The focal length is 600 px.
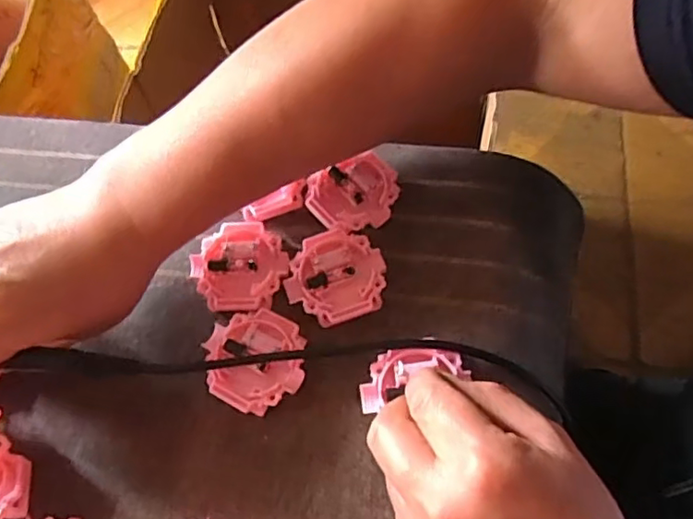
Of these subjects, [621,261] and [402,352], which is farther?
[621,261]

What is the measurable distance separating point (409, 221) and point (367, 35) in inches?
4.60

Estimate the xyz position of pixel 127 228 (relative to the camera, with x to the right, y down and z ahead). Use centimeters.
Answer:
(-10.3, -1.5, 28.2)

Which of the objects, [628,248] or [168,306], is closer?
[168,306]

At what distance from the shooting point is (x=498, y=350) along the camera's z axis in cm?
31.6

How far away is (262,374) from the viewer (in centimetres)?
31.0

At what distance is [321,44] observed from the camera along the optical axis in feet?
0.869

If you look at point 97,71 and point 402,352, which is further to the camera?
point 97,71

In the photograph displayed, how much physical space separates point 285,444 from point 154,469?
69 mm

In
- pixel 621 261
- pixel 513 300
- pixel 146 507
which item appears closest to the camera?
pixel 146 507

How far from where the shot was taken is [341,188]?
0.352 metres

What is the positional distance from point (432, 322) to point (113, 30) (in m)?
1.255

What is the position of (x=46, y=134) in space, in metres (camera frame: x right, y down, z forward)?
(-0.202, -0.084, 0.403)

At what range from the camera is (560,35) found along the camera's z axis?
0.271m

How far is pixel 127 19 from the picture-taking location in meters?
1.320

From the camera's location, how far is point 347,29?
0.263 metres

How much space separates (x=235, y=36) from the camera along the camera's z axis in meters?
0.850

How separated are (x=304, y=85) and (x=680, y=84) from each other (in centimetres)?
16.3

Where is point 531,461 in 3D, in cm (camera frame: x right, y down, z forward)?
(7.0, 7.7, 22.6)

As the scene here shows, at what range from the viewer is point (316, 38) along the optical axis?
10.51 inches

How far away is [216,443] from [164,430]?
1.16 inches

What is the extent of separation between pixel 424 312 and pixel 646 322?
0.800 meters

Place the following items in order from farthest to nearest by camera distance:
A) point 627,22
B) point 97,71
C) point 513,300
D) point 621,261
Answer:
point 621,261
point 97,71
point 513,300
point 627,22
